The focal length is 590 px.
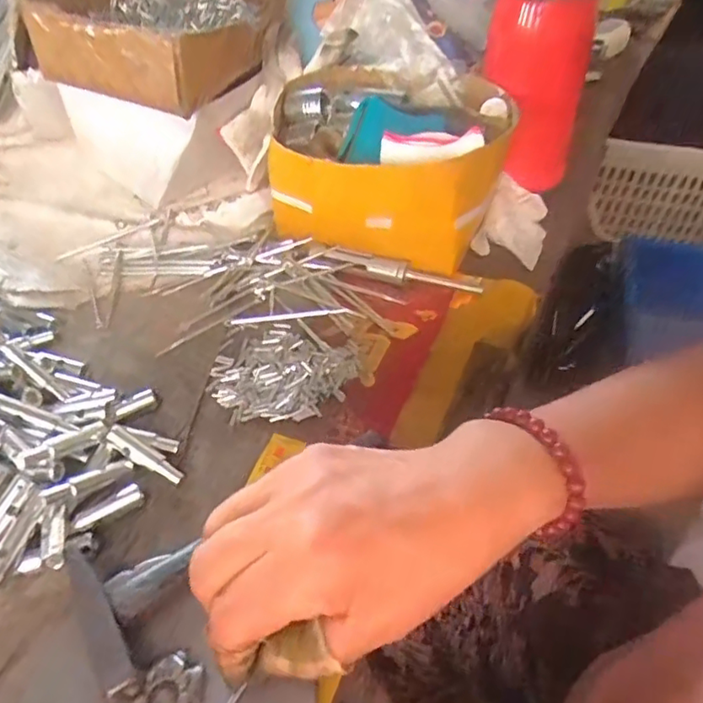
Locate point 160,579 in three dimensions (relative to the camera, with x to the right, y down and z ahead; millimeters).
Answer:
(-92, 109, 285)

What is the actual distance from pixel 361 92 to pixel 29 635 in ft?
1.44

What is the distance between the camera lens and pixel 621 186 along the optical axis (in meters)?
1.21

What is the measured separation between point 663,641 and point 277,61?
1.600ft

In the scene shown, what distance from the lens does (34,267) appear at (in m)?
0.47

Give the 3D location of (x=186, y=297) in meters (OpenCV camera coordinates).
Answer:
(-0.127, -0.041, 0.453)

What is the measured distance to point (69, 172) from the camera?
0.56 m

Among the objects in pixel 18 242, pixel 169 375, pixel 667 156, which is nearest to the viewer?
pixel 169 375

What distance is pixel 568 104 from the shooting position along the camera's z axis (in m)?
0.57

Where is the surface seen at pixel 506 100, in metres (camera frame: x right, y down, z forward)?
(0.115, -0.187, 0.440)

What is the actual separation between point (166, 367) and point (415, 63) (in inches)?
12.03

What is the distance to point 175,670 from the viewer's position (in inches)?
10.43

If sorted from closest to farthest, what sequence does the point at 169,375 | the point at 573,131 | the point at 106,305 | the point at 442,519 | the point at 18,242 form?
the point at 442,519 < the point at 169,375 < the point at 106,305 < the point at 18,242 < the point at 573,131

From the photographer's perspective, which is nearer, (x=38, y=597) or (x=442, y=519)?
(x=442, y=519)

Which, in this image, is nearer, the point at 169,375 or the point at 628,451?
the point at 628,451

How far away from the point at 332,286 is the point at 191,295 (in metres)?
0.11

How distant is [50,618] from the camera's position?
0.973 feet

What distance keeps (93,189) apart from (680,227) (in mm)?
1153

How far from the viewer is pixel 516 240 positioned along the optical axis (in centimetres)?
46.7

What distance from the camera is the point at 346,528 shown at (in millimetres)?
227

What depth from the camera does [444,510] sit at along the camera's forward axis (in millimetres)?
240

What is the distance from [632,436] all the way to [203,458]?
23.7cm

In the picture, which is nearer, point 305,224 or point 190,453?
point 190,453
